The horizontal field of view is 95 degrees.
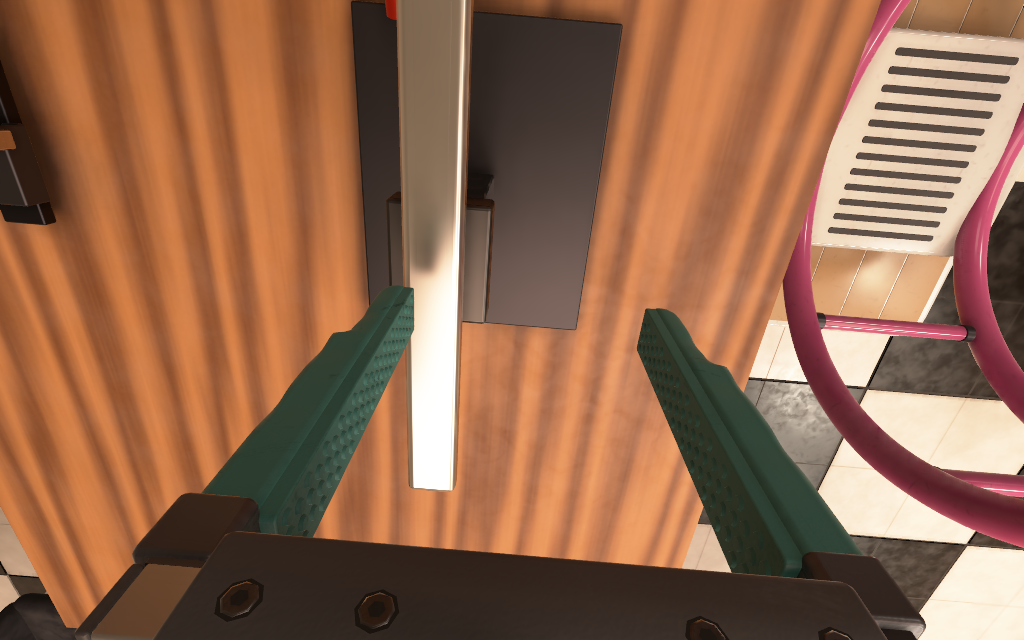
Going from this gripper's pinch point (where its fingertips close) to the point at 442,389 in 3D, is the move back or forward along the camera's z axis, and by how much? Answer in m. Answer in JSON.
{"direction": "forward", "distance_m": 0.047}

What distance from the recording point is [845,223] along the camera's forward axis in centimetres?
92.0

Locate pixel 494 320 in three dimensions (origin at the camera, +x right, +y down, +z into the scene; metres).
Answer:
(-0.016, 0.000, 0.426)

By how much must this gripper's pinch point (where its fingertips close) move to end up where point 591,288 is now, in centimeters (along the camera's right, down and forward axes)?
(6.7, -2.8, 26.1)

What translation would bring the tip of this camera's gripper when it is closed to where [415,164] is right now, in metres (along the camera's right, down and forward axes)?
(-0.041, -0.057, 0.004)

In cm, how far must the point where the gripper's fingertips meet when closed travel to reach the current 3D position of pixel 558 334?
28.5

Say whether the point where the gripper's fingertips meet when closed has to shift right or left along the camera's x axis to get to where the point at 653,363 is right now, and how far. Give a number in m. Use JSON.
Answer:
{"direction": "right", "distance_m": 0.039}

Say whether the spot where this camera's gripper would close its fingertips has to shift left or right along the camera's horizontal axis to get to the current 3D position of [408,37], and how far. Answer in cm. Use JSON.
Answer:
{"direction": "left", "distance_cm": 4.0}

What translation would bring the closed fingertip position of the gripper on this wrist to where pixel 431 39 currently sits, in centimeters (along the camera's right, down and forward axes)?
(-3.2, -9.2, -1.3)

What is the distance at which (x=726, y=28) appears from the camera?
1.111 feet

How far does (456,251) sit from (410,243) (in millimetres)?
18

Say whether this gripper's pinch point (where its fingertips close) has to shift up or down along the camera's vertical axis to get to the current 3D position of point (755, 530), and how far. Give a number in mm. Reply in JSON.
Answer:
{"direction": "down", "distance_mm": 38}

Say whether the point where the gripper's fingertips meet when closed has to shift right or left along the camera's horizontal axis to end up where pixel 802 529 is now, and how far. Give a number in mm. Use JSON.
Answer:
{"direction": "right", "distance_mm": 44}

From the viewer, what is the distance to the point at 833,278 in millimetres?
1051

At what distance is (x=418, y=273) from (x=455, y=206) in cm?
3.2

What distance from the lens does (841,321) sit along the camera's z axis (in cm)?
87.0

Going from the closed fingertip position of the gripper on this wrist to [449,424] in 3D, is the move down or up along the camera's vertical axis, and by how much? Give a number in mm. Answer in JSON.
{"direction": "down", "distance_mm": 50}

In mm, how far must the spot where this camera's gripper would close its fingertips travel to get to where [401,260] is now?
71

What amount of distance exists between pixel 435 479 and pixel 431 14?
0.201m

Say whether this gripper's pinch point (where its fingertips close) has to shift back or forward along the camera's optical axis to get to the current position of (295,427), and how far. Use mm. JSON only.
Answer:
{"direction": "back", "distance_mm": 76}
